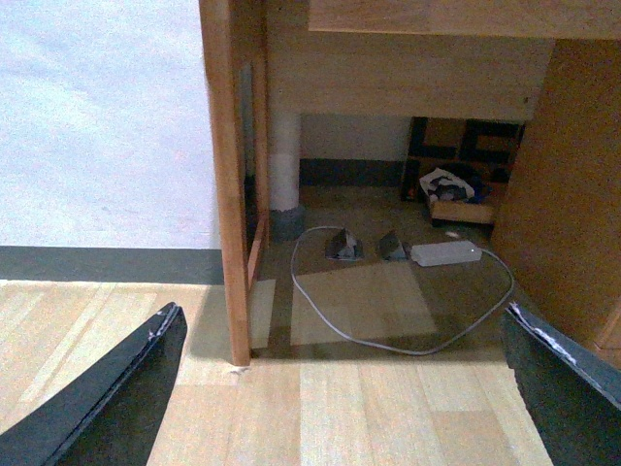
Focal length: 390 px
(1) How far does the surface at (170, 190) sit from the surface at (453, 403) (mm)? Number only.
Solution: 748
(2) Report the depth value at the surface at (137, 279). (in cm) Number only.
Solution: 101.3
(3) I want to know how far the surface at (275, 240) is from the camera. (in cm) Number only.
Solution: 119.6
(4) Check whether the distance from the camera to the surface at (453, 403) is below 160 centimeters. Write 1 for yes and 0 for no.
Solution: 1
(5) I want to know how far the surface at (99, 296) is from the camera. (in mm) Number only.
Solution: 951
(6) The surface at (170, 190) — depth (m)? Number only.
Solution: 0.909
